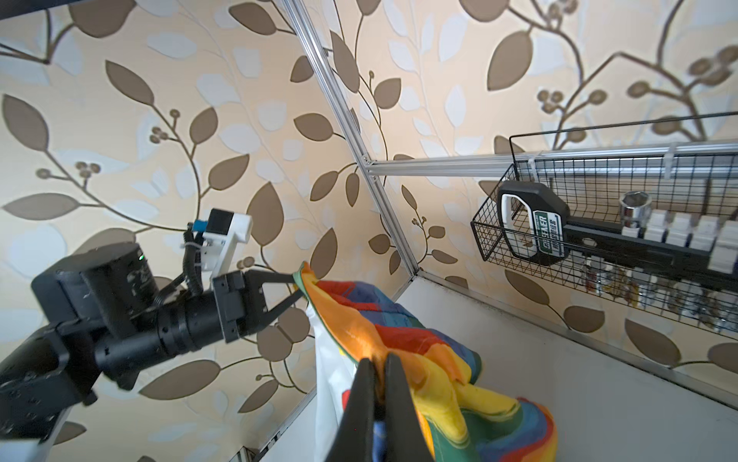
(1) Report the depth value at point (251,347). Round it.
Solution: About 0.70 m.
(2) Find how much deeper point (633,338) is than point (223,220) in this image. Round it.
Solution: About 0.17 m.
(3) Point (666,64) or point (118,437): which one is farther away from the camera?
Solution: Point (118,437).
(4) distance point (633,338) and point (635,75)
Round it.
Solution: About 0.47 m.
